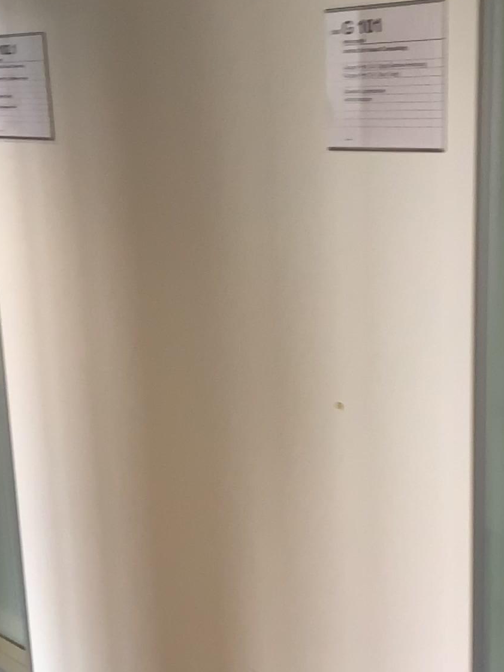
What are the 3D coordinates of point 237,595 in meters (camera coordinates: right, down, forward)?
(-0.03, 0.51, 1.91)

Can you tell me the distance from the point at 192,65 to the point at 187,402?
0.64 metres

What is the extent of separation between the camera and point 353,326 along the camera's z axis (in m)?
1.56

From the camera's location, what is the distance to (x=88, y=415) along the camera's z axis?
6.96 feet

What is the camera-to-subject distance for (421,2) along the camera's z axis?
1338mm

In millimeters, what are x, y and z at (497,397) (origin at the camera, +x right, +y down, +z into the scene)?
(368, 93, 1433)

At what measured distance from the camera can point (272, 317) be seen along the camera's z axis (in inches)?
66.2

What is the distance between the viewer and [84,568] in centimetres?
226

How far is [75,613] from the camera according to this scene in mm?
2334

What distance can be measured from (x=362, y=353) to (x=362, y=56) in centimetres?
47

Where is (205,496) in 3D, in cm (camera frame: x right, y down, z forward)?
(-9, 32, 191)

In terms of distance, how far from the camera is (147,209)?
1843 millimetres

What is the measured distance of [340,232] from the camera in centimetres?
154

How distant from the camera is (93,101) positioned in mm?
1872
